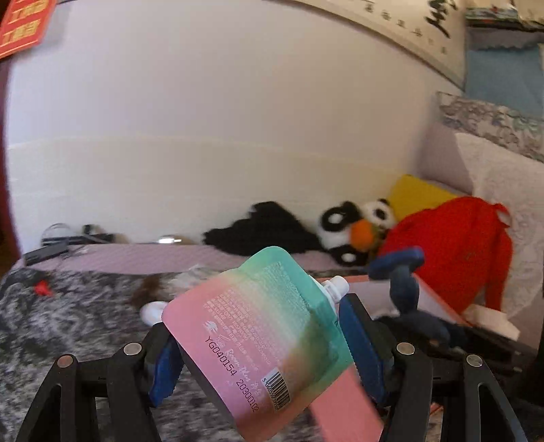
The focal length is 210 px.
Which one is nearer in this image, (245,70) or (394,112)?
(245,70)

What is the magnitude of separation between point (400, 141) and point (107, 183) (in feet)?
3.779

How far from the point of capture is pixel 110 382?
0.161 ft

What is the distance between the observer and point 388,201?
2.922 feet

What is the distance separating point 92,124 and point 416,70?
1294 mm

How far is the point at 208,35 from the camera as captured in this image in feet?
1.697

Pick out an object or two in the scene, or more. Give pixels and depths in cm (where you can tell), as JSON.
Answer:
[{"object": "box", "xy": [343, 405], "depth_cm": 25.7}, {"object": "white cap", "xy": [339, 288]}]

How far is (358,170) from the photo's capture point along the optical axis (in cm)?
86.3

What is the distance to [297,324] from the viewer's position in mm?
96

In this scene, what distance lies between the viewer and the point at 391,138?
84.0 centimetres

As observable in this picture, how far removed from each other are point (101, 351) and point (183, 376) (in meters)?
0.162

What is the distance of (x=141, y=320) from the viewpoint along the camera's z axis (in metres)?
0.395

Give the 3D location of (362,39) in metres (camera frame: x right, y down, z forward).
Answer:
(0.357, -0.708, 0.620)

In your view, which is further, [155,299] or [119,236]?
[119,236]

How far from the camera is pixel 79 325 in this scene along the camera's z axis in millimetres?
321

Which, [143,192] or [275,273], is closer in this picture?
[275,273]

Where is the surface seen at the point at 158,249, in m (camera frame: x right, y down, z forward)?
(-0.330, 0.070, 0.644)

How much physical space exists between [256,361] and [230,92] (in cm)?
72.0
